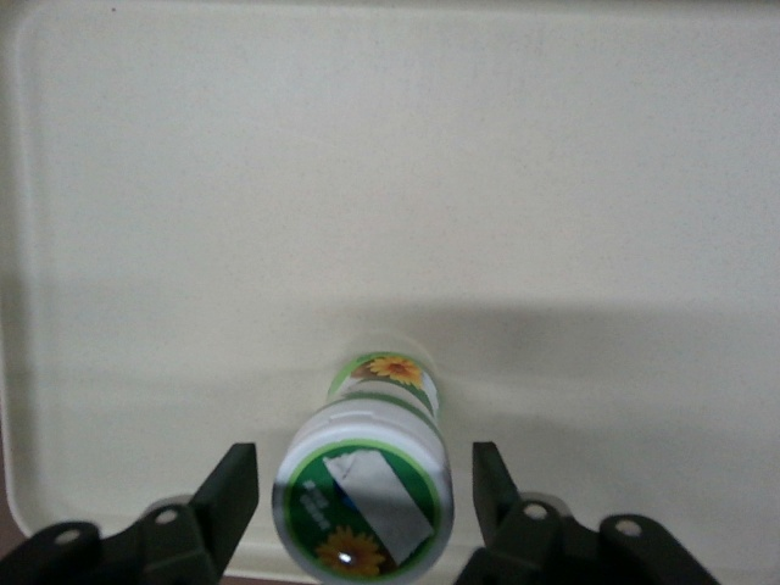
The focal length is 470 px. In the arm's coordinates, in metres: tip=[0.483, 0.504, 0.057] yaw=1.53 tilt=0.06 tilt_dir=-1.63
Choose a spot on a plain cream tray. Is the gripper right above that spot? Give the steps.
Plain cream tray: at (183, 183)
Going straight down, the gripper lands at: (366, 454)
Error right in the image ≈ -0.087 m
Error up in the image ≈ 0.097 m
Image right, in the arm's axes = (cos(yaw), sin(yaw)) = (cos(1.53), sin(1.53)) = (0.041, 0.999)
Image up, in the arm's axes = (-sin(yaw), cos(yaw)) = (-0.999, 0.041)
Move = error right · image right + error up · image up = -0.087 · (0.041, 0.999) + 0.097 · (-0.999, 0.041) = (-0.100, -0.083) m
New position = tip + move = (0.483, 0.504) + (-0.100, -0.083) = (0.383, 0.421) m
Distance to move = √((-0.100)² + (-0.083)²) = 0.130 m
Lined up (within 0.02 m)? 0.130 ≥ 0.02, so no
